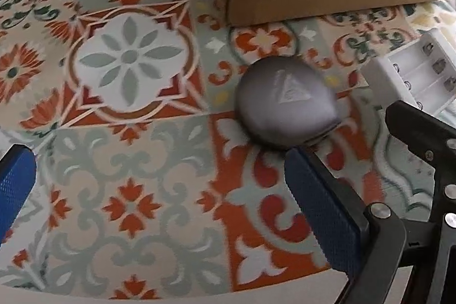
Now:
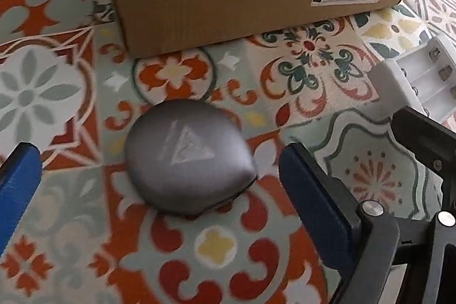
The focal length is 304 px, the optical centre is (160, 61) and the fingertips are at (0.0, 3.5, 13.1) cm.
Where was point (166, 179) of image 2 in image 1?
[274, 116]
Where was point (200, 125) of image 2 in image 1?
[299, 74]
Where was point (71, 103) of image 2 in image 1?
[175, 61]
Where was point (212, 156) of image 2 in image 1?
[311, 98]
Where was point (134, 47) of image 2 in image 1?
[233, 16]
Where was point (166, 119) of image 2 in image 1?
[272, 69]
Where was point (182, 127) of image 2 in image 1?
[286, 75]
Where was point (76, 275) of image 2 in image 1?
[183, 212]
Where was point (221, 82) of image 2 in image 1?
[303, 50]
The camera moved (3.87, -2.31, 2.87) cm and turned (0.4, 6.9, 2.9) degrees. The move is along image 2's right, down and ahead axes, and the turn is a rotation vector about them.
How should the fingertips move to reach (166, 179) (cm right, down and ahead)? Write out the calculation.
Match in image 1: (274, 116)
Lens distortion: too large to triangulate
Depth ≈ 11.8 cm
Right of the camera ≈ 0.3 cm
Down from the camera ≈ 4.8 cm
From the fingertips = (right, down, depth) - fingertips = (0.3, 4.8, 11.8) - (0.0, 3.5, 13.1) = (0.3, 1.3, -1.3) cm
Is that point where the fingertips would close? yes
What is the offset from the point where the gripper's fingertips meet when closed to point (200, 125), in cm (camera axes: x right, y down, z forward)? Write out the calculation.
Match in image 1: (299, 74)
Lens distortion: too large to triangulate
Depth ≈ 13.0 cm
Right of the camera = (x - centre x) · depth / focal length = (200 - 160) · 13.0 / 304 = 1.7 cm
Down from the camera = (y - centre y) · depth / focal length = (125 - 61) · 13.0 / 304 = 2.7 cm
From the fingertips = (right, down, depth) - fingertips = (1.7, 2.7, 13.0) - (0.0, 3.5, 13.1) = (1.7, -0.8, -0.1) cm
Is that point where the fingertips would close? yes
